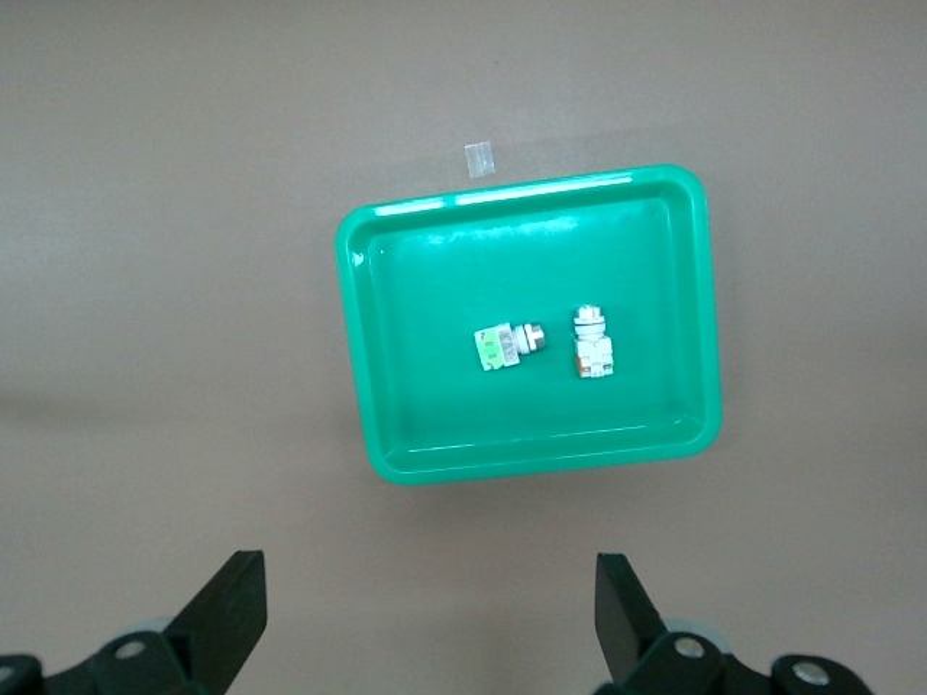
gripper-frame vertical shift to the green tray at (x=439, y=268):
up 110 millimeters
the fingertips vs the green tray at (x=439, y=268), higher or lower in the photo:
lower
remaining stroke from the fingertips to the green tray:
380 millimeters
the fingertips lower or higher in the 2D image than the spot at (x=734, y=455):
lower
